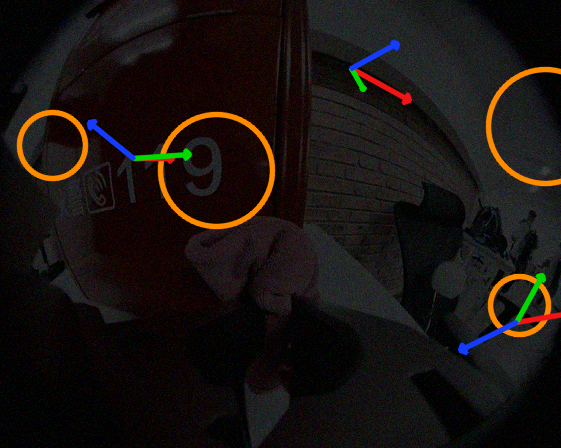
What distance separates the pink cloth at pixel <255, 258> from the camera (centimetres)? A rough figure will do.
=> 10
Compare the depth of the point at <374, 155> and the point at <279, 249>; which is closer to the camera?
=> point at <279, 249>
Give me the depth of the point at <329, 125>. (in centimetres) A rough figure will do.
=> 38
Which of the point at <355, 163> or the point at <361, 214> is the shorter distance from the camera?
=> point at <355, 163>
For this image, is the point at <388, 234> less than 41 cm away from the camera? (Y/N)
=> N.
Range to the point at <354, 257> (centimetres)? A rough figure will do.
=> 61
